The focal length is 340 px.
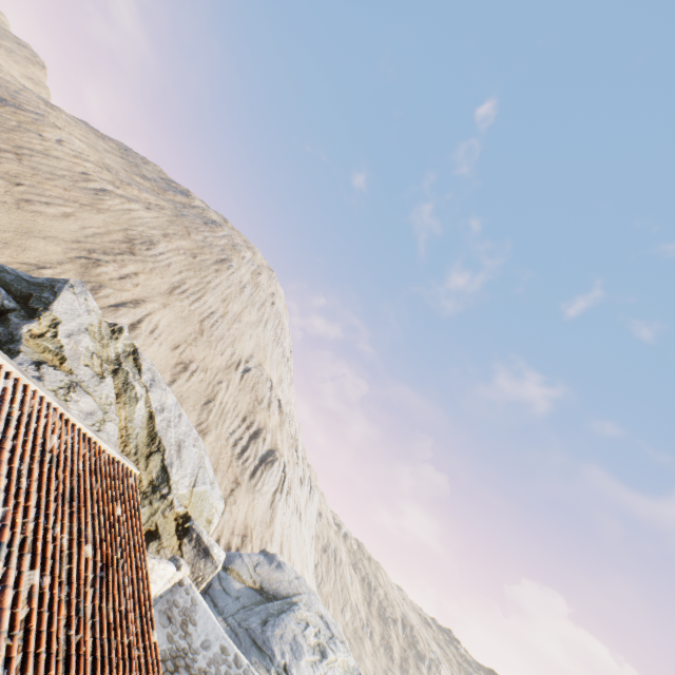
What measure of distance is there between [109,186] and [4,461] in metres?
54.0

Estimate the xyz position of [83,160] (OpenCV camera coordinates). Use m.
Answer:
(-33.49, -23.33, 44.56)

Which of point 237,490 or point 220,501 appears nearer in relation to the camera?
point 220,501

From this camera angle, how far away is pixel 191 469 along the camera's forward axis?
1599cm

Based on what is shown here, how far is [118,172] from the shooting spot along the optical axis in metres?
53.7

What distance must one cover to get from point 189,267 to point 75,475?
5019cm

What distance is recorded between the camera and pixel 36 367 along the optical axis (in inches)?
448

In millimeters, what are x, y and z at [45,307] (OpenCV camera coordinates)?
(-11705, -1207, 13547)

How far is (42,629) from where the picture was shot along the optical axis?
13.5ft

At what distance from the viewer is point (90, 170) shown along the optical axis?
4475 centimetres

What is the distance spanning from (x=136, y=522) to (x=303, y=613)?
1234 cm

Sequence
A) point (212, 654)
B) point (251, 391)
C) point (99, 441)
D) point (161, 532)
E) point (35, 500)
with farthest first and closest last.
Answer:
1. point (251, 391)
2. point (161, 532)
3. point (212, 654)
4. point (99, 441)
5. point (35, 500)

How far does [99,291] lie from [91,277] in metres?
2.11

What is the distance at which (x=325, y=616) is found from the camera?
17.9m

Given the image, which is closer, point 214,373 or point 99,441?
point 99,441

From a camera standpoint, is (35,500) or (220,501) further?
(220,501)

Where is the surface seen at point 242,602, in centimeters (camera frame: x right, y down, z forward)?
(-414, 1150, 1463)

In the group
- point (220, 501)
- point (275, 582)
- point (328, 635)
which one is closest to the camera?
point (328, 635)

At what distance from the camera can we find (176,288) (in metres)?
45.2

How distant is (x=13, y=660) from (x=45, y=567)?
1.10 m

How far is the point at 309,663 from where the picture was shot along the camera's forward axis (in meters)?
13.1

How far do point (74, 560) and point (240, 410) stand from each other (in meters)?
41.8

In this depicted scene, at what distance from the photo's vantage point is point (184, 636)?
1135cm
